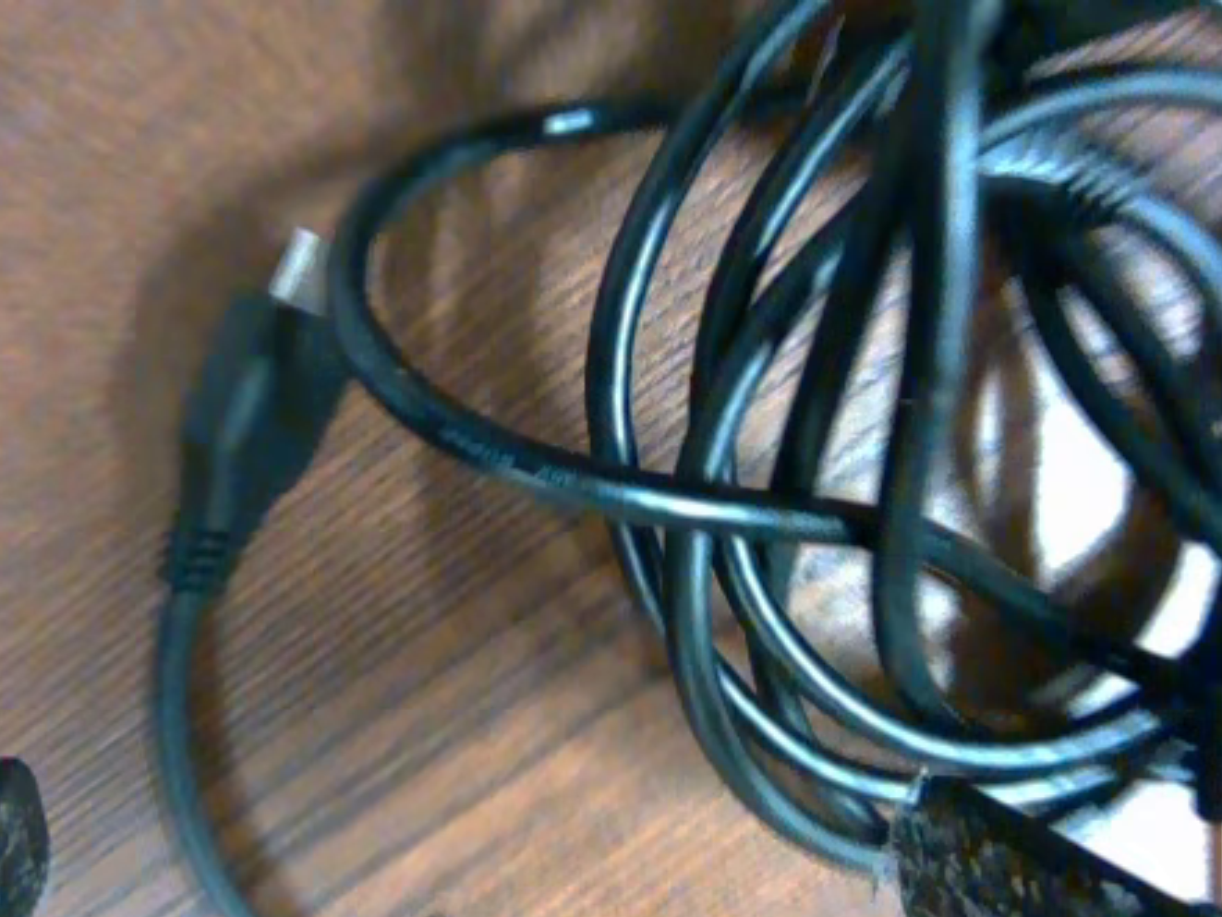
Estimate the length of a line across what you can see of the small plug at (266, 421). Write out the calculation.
True span ≈ 1.9 cm
Edges: (194, 389), (318, 445)
Span in pixels = √((318 − 194)² + (445 − 389)²) = 136 px
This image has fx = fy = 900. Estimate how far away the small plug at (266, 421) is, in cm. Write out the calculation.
Depth = focal length × true span / span in pixels = 900 × 1.9 / 136 = 12.6 cm
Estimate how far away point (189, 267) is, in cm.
13.1
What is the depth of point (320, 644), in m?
0.14
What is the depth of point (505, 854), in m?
0.14
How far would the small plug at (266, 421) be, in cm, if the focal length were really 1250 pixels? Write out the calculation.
Depth = focal length × true span / span in pixels = 1250 × 1.9 / 136 = 17.5 cm
